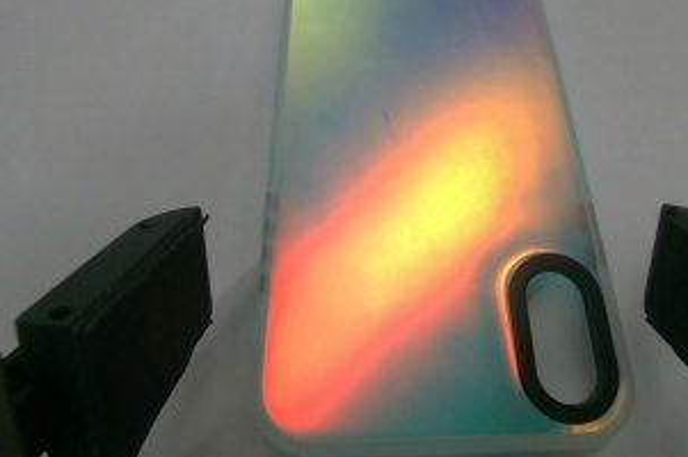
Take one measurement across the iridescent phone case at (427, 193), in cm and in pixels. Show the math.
True size ≈ 8.0 cm
Edge pixels: (270, 193), (588, 193)
Size in pixels = 588 − 270 = 318 px
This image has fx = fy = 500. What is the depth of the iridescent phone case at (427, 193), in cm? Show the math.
Depth = focal length × true size ÷ size in pixels = 500 × 8.0 ÷ 318 = 12.6 cm
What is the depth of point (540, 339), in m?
0.112
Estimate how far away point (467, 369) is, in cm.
10.6
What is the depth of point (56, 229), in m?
0.121
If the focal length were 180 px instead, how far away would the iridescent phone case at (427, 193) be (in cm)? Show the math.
Depth = focal length × true size ÷ size in pixels = 180 × 8.0 ÷ 318 = 4.5 cm
